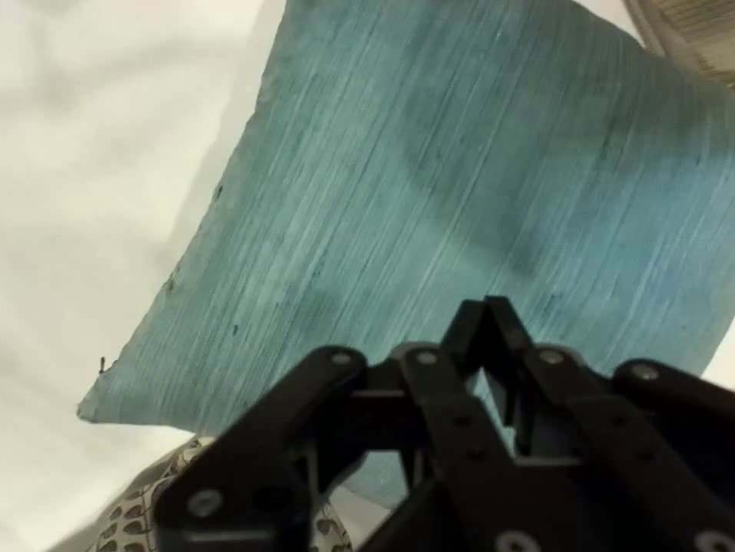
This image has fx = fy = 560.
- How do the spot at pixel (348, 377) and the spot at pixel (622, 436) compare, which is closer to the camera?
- the spot at pixel (622, 436)
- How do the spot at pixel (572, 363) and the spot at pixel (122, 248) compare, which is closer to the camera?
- the spot at pixel (572, 363)
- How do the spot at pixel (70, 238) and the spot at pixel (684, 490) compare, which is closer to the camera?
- the spot at pixel (684, 490)
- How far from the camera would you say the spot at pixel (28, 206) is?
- 0.408 m
